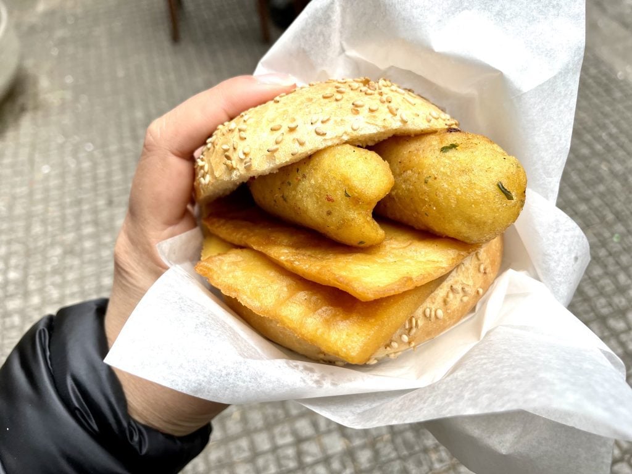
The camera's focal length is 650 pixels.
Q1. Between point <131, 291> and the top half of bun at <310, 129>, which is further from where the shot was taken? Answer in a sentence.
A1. Given the top half of bun at <310, 129> and point <131, 291>, the farther one from the lens is point <131, 291>.

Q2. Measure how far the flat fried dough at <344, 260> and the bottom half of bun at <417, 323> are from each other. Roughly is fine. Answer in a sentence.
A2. The distance of the flat fried dough at <344, 260> from the bottom half of bun at <417, 323> is about 39 millimetres.

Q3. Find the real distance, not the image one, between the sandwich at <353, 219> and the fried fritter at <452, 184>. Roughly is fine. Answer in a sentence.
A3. Measured in 3D, the distance from the sandwich at <353, 219> to the fried fritter at <452, 184> is 39 millimetres.

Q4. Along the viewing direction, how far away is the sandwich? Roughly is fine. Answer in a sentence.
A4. The camera is separated from the sandwich by 232 millimetres.

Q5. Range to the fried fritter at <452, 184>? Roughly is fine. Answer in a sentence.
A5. The z-distance from the camera to the fried fritter at <452, 184> is 236 millimetres.

